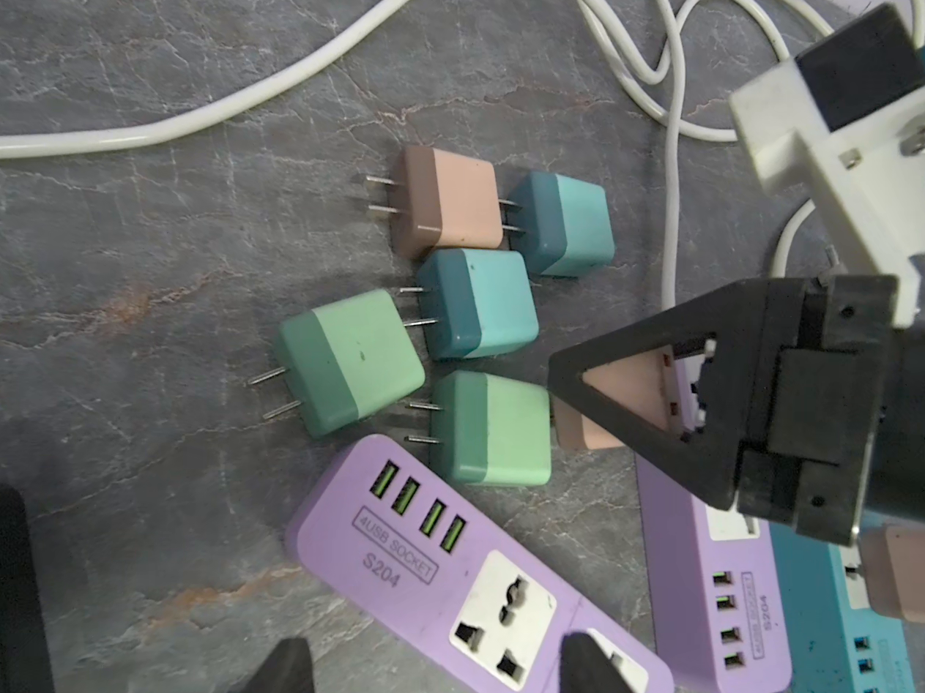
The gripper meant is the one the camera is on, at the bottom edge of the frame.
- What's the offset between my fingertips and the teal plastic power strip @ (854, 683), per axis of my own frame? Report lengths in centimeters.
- right: 20.7 cm; down: 13.8 cm; forward: 8.8 cm
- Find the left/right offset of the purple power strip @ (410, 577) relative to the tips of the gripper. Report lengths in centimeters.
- left: 0.4 cm
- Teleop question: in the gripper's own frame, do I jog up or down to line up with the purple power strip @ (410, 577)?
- down
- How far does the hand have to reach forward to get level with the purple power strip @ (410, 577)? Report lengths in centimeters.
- 6.2 cm
